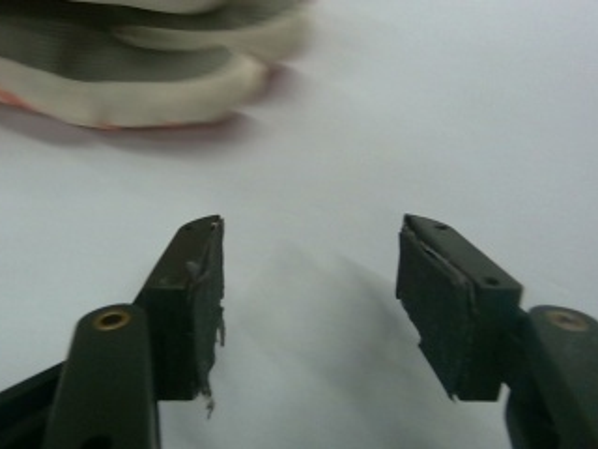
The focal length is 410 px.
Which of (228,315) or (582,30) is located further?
(582,30)

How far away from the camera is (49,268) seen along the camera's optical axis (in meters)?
0.129

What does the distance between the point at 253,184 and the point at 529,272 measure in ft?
0.324

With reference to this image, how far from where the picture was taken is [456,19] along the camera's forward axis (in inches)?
7.93

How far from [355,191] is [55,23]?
120 mm

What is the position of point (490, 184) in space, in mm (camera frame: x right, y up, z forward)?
(71, 15, 153)

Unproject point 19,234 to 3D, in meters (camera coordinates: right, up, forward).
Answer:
(-0.096, -0.004, 0.134)

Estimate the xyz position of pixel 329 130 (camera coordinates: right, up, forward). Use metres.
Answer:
(0.012, 0.037, 0.162)

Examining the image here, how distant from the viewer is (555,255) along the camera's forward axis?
0.142 metres

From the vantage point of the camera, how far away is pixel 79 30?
13.6 centimetres

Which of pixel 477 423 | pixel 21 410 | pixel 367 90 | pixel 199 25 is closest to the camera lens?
pixel 21 410

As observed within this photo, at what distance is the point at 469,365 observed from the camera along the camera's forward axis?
2.90 inches

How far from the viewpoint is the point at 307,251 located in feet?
0.449

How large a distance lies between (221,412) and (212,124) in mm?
106

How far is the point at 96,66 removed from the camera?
0.451ft

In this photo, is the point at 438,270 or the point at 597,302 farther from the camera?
the point at 597,302

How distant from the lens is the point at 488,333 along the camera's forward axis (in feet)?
0.236

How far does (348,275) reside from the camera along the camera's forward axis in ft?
0.439

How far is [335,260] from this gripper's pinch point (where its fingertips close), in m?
0.026

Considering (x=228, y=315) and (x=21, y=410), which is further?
(x=228, y=315)

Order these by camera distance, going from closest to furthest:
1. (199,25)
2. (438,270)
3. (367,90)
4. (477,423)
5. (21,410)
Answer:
(21,410), (438,270), (477,423), (199,25), (367,90)

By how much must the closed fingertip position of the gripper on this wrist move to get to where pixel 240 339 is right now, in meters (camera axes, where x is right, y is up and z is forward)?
(-0.021, -0.028, 0.009)

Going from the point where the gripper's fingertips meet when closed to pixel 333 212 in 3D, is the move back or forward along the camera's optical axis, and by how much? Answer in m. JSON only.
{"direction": "forward", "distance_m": 0.032}

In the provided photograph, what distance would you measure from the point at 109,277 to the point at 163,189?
0.036 m

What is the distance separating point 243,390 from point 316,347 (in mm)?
25

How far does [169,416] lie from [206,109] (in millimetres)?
102

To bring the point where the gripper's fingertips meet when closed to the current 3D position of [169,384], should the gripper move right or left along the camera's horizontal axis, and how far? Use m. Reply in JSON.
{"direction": "left", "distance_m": 0.026}
